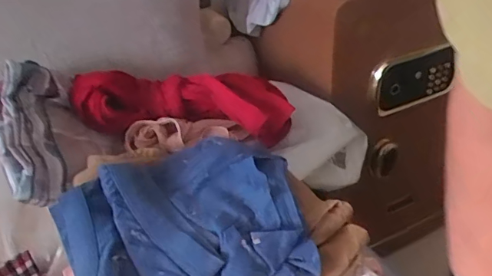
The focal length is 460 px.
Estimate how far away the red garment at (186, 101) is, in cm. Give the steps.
Endpoints: (69, 93), (294, 111)
True size ~ 36.5 cm
Size in pixels = sqrt((294 - 69)**2 + (111 - 93)**2) = 226 px
Depth = focal length * true size / size in pixels = 460 * 36.5 / 226 = 74.3 cm
